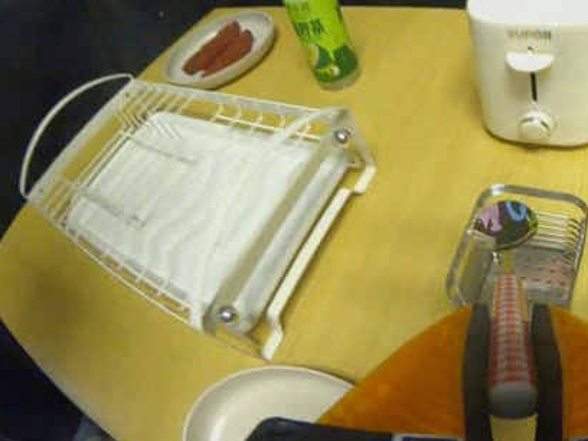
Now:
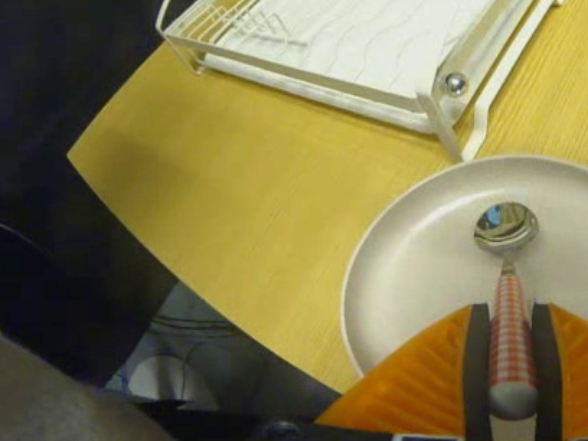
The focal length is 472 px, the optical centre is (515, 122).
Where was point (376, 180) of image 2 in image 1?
[201, 360]
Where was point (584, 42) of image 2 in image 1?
[376, 236]
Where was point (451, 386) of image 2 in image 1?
on the gripper
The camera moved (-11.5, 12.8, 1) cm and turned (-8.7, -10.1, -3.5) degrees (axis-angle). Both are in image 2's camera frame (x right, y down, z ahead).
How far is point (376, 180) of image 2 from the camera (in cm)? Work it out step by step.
Match in image 1: (201, 360)
Lens distortion: too large to triangulate
Estimated depth ≈ 34.5 cm
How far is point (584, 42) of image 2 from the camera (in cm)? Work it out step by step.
Match in image 1: (376, 236)
Lens distortion: too large to triangulate
Estimated depth ≈ 41.0 cm
